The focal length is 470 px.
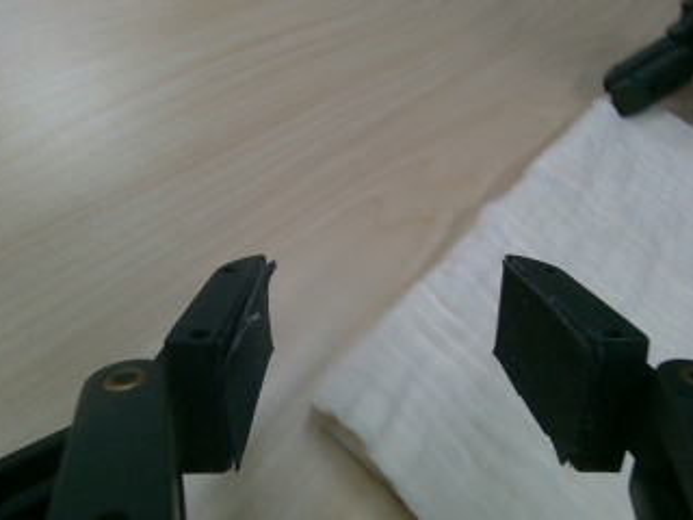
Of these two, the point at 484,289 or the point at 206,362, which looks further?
the point at 484,289

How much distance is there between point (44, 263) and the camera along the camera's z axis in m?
0.15

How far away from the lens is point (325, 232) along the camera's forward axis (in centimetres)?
18.5

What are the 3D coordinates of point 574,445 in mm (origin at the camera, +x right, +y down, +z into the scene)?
(36, 29, 75)

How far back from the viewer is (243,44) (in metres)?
0.24

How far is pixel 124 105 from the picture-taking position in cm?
20.0

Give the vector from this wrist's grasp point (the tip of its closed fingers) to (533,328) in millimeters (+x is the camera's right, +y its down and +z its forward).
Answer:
(26, 6, -25)

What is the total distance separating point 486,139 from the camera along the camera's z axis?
0.796 feet

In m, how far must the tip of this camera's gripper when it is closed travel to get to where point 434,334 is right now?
0.07

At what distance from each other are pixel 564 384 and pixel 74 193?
170 mm

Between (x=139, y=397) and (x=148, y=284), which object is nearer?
(x=139, y=397)

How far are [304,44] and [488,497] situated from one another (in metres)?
0.23

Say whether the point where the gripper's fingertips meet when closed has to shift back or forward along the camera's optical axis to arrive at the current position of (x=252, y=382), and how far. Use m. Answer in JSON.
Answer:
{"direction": "back", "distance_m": 0.025}

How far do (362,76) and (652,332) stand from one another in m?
0.18

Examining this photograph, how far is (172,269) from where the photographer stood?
16.1 centimetres

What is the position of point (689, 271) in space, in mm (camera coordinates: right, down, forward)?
(158, 5, 218)

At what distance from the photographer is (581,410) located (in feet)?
0.24

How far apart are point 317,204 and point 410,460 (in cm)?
10.2

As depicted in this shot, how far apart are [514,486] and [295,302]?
0.299 ft

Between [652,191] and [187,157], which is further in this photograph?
[652,191]

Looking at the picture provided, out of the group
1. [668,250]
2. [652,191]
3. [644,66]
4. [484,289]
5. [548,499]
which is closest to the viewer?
[548,499]

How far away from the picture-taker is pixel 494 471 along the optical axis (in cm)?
14.7

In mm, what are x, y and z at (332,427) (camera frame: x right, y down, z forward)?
(-4, 51, 143)

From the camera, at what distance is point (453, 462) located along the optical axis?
0.14 metres

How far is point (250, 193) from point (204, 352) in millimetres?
125

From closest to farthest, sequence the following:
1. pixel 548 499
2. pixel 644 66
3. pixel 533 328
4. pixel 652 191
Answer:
pixel 533 328 → pixel 548 499 → pixel 652 191 → pixel 644 66

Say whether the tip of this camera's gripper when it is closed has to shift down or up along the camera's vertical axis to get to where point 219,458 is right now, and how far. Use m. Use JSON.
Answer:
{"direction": "down", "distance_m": 0.025}
